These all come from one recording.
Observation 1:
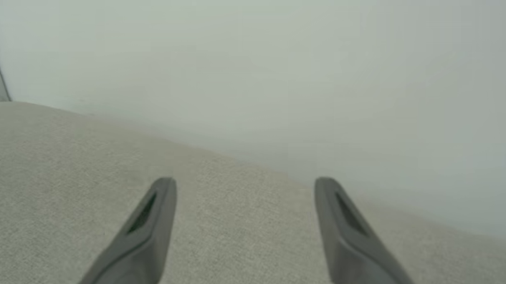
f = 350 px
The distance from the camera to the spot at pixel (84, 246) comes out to 10.5 in.
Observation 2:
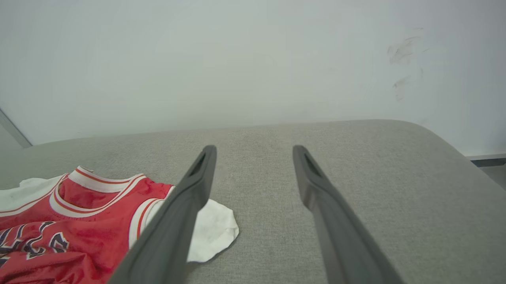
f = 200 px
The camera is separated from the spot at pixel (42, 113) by 26.4 in.
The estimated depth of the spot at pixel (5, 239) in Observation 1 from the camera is 10.5 in.
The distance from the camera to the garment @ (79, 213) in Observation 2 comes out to 10.6 in.
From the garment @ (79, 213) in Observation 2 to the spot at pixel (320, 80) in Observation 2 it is 23.7 in.
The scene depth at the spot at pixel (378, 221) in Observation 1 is 13.1 in.
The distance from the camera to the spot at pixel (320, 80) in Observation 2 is 22.0 in.
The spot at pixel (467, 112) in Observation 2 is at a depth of 23.0 in.
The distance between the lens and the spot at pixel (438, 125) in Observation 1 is 18.0 in.
